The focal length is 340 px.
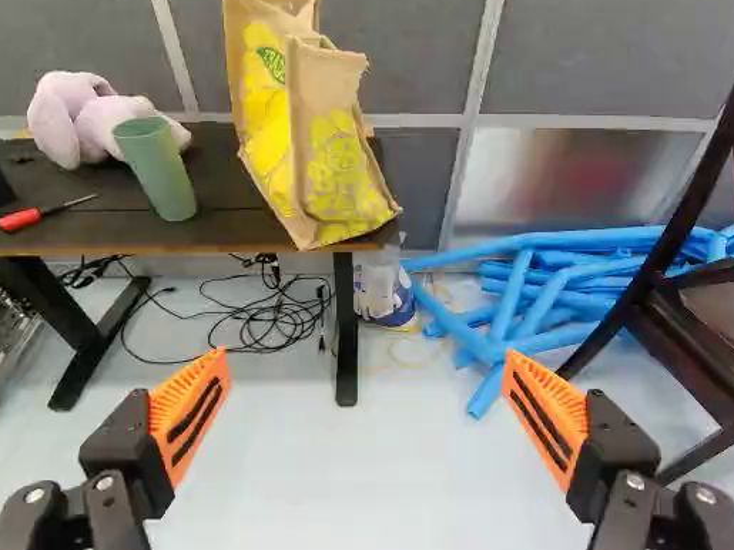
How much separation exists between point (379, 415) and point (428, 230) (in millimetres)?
734

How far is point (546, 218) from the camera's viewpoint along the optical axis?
4.445 feet

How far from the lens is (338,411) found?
1043 millimetres

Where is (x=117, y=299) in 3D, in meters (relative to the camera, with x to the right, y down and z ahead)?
(-0.993, 0.100, 1.347)

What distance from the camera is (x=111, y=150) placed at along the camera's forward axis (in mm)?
759

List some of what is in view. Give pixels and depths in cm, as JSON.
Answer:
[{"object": "bag", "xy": [332, 163], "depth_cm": 48.8}, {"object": "table", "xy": [99, 231], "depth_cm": 63.0}]

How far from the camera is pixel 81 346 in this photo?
1.12 m

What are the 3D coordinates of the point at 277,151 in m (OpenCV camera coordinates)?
(-0.166, -0.227, 0.639)

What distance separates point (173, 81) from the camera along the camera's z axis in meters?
1.05

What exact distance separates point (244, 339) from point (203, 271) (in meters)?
0.44

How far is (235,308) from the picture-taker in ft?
4.51

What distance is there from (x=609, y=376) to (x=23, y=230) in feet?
5.27

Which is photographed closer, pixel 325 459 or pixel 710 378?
pixel 710 378

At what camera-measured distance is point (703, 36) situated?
37.68 inches

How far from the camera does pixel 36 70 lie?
101.9cm

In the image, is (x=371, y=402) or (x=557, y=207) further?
(x=557, y=207)

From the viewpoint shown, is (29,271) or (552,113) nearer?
(29,271)

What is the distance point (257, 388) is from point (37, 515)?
3.561 ft
